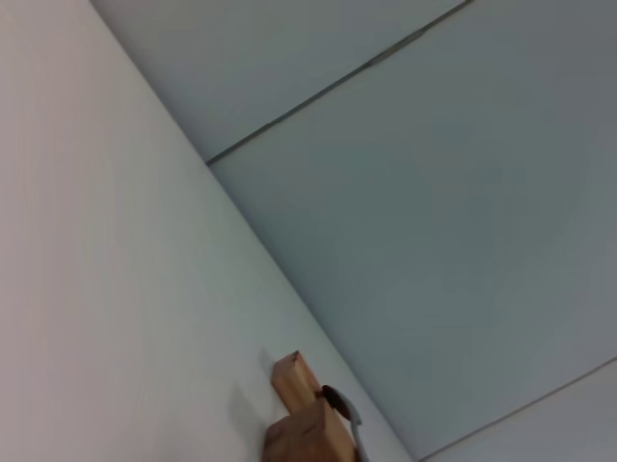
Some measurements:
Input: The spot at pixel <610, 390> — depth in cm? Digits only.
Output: 62
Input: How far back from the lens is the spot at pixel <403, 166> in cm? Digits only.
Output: 51
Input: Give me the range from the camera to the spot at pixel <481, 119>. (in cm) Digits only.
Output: 50
